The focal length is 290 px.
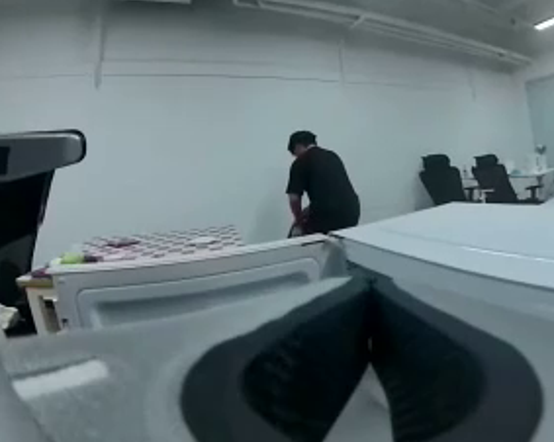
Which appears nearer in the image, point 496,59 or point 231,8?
point 231,8

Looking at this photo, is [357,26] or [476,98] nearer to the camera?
[357,26]

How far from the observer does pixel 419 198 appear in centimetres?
382.5

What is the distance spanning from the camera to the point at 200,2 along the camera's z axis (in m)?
2.864

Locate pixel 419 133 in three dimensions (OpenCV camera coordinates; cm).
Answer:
(197.6, -116.9, 368.0)

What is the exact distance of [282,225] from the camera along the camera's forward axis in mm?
3482

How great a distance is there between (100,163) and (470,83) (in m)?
5.328

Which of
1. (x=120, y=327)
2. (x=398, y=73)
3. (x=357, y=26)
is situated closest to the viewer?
(x=120, y=327)

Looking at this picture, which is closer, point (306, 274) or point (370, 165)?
point (306, 274)

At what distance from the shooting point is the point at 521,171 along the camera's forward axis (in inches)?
116.03

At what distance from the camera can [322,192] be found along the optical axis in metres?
2.294

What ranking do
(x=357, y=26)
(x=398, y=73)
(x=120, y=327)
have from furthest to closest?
(x=398, y=73), (x=357, y=26), (x=120, y=327)

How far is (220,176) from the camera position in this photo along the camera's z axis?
128.23 inches

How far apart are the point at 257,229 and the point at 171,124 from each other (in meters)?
1.448

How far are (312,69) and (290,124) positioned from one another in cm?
74.6

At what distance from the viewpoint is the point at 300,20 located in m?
3.114

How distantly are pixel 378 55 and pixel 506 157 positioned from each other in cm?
308.0

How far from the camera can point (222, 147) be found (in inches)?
126.16

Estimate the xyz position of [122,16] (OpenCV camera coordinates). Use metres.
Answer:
(-1.849, -2.043, 2.741)

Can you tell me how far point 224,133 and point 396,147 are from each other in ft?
7.232

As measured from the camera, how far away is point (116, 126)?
2.969 m

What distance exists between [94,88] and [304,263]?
3406mm

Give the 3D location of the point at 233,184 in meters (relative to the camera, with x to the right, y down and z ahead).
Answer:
(-0.469, -0.378, 3.301)
